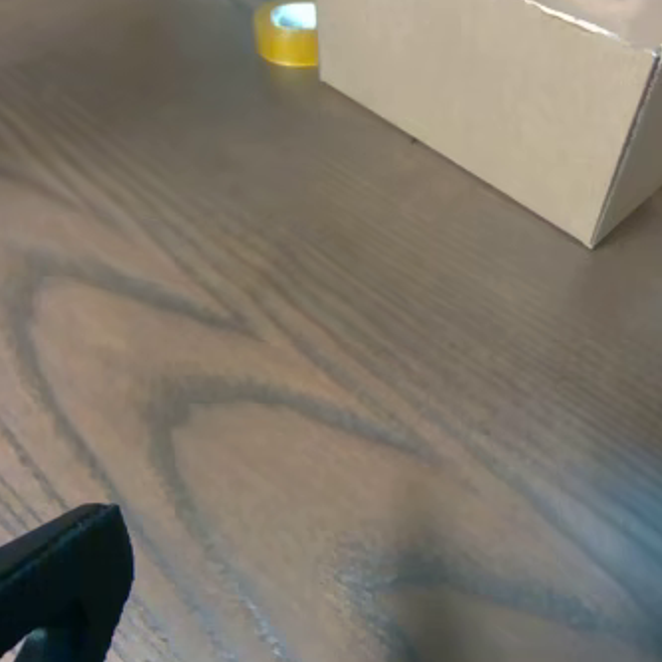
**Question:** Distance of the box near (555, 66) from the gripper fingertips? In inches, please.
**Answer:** The distance from the fingertips to the box near (555, 66) is 8.7in.

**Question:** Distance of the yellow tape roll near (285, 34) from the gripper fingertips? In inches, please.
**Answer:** The distance from the fingertips to the yellow tape roll near (285, 34) is 13.9in.

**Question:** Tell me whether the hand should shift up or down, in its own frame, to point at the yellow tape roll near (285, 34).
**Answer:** In the tool frame, the vertical direction toward the yellow tape roll near (285, 34) is up.

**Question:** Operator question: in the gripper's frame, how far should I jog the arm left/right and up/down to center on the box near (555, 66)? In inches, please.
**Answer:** Aligning the claw with the box near (555, 66) in gripper coordinates takes 2.1in right and 2.1in up.

